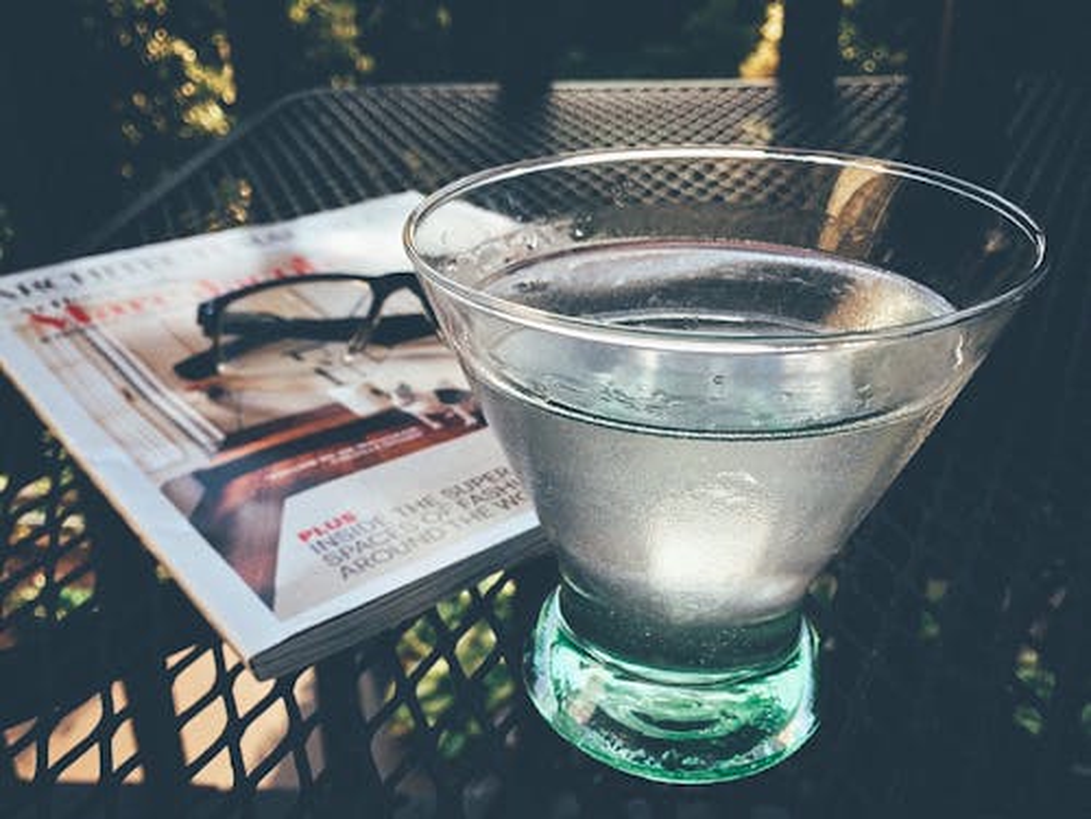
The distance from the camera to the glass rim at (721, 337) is 9.5in.
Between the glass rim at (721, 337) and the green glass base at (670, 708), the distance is 3.4in.
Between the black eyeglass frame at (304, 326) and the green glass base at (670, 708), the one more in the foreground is the green glass base.
